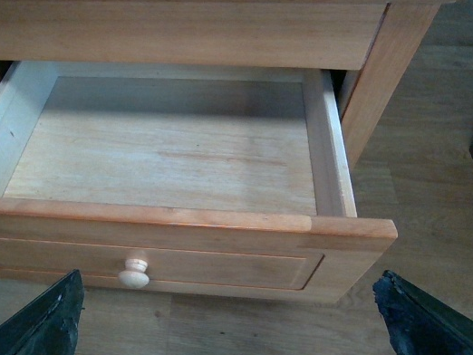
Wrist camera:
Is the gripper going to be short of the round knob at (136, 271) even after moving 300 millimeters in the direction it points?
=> no
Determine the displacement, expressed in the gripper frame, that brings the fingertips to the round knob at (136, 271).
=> left: 54 millimeters, down: 126 millimeters, forward: 145 millimeters
